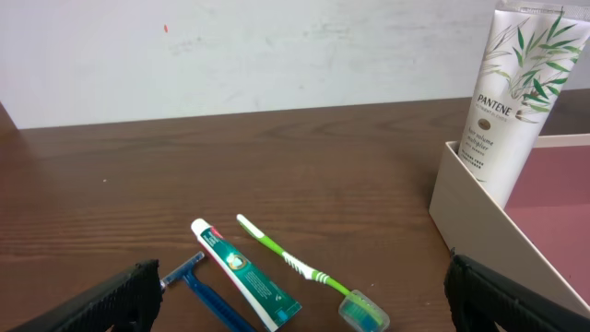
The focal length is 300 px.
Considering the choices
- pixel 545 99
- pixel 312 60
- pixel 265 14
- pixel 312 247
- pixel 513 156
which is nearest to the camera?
pixel 545 99

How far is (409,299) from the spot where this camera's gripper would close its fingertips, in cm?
20.6

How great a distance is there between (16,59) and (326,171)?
1.957ft

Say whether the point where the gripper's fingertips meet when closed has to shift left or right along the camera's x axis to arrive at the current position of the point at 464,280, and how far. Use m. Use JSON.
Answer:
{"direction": "right", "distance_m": 0.049}

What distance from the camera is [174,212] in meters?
0.372

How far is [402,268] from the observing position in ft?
0.931

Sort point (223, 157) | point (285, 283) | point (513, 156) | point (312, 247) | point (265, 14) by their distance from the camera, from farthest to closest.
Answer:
1. point (265, 14)
2. point (223, 157)
3. point (312, 247)
4. point (285, 283)
5. point (513, 156)

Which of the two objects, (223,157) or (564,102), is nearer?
(223,157)

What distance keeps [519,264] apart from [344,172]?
0.243 meters

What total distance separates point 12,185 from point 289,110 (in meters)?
0.468

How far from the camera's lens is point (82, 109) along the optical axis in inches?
23.38

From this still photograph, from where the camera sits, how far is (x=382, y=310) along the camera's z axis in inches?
9.45

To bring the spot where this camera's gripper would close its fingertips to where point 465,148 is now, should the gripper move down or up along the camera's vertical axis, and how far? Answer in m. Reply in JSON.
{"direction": "up", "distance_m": 0.050}

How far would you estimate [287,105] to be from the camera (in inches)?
23.89

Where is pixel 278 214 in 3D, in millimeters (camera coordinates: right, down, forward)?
(-21, 57, 358)

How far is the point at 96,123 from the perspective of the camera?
2.006ft

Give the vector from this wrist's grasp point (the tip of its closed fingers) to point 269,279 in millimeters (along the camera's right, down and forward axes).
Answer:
(-23, 69, 176)

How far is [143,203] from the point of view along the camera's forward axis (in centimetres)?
39.2

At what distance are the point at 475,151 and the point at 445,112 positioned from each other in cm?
35.1

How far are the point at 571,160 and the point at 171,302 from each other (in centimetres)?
40.9

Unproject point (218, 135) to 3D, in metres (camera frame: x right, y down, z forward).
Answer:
(-0.140, -0.057, 0.540)

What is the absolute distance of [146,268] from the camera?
87 mm

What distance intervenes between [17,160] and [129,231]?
34.0 centimetres

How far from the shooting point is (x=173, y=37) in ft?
1.731

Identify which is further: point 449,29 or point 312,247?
point 449,29

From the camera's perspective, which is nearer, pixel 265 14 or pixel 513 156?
pixel 513 156

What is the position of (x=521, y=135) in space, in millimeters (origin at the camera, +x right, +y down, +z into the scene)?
(166, -23, 218)
